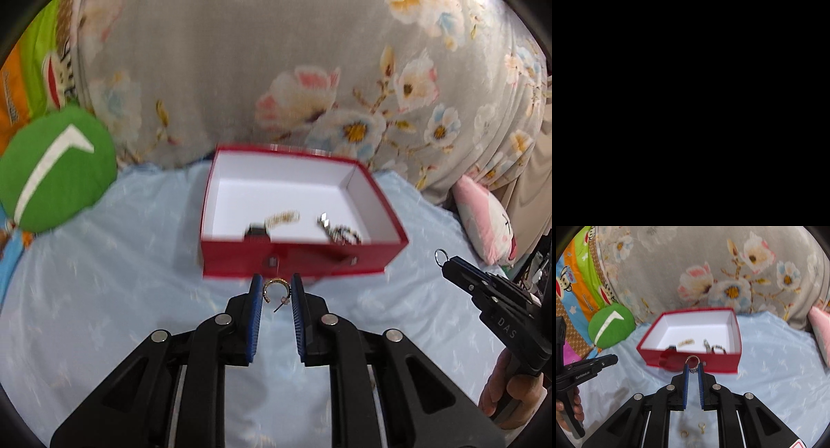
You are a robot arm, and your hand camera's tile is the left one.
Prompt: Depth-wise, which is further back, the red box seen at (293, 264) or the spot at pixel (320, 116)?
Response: spot at pixel (320, 116)

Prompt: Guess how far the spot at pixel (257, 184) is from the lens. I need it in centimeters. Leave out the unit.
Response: 46.9

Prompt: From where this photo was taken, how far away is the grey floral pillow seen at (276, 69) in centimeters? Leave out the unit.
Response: 34.7

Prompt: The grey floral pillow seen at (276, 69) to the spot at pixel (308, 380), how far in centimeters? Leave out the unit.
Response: 52.4

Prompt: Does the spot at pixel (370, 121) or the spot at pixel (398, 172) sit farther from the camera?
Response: spot at pixel (398, 172)

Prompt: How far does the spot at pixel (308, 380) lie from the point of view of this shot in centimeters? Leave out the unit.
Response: 20.4

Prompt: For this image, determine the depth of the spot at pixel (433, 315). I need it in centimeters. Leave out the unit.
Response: 29.0

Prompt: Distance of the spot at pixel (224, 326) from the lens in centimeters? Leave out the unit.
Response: 7.0

